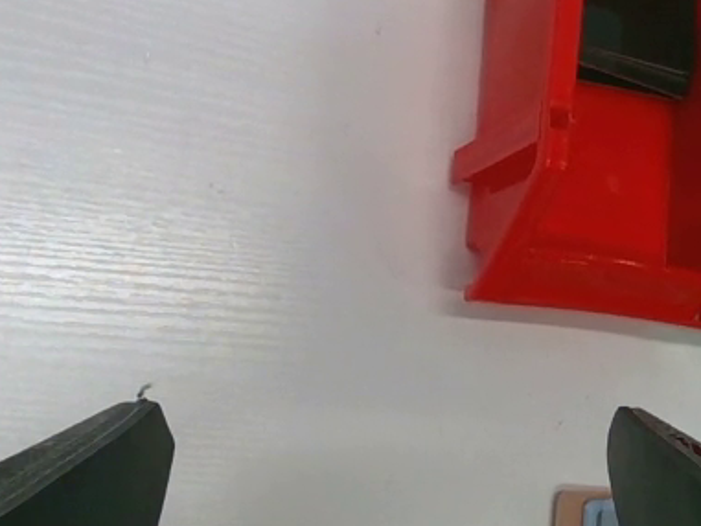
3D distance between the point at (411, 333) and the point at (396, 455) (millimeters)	48
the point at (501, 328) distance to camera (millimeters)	326
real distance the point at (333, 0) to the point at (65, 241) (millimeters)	138
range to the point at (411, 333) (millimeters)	314
